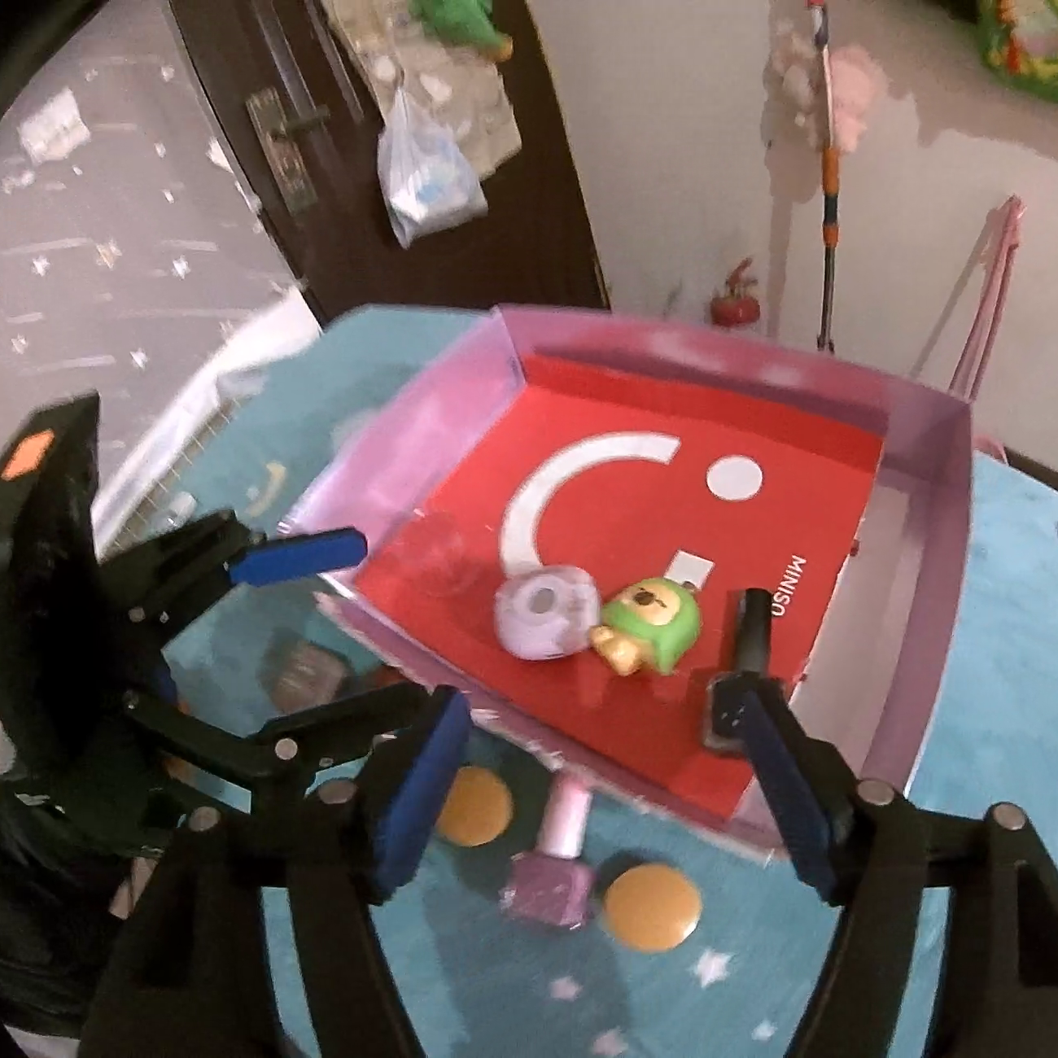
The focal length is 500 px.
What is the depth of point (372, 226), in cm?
68.8
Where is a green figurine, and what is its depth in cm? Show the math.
Position in the image: (649, 626)
Edge pixels: (611, 665), (688, 588)
Apparent size = sqrt((688 - 611)^2 + (665 - 588)^2) = 109 px
Actual size ≈ 4.7 cm
Depth = focal length * actual size / apparent size = 500 * 4.7 / 109 = 21.6 cm
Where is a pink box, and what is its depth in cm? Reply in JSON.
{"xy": [867, 696], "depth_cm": 19.9}
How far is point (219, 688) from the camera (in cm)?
27.9
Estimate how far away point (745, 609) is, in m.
0.216
